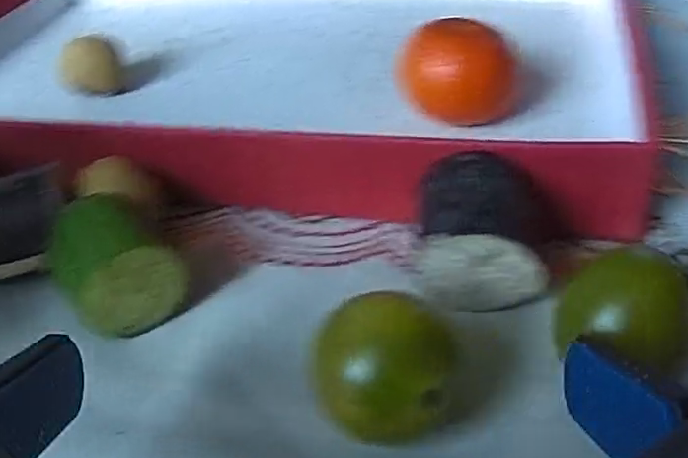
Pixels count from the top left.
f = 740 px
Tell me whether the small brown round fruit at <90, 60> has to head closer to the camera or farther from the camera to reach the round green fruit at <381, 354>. closer
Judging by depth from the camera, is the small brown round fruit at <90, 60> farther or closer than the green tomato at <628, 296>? farther
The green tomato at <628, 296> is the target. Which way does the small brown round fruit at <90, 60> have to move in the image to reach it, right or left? right
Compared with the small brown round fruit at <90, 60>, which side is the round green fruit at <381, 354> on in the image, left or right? right
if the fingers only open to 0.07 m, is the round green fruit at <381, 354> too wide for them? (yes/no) no
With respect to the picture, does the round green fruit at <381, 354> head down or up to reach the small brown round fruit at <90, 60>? up
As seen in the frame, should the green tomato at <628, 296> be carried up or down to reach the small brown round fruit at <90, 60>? up
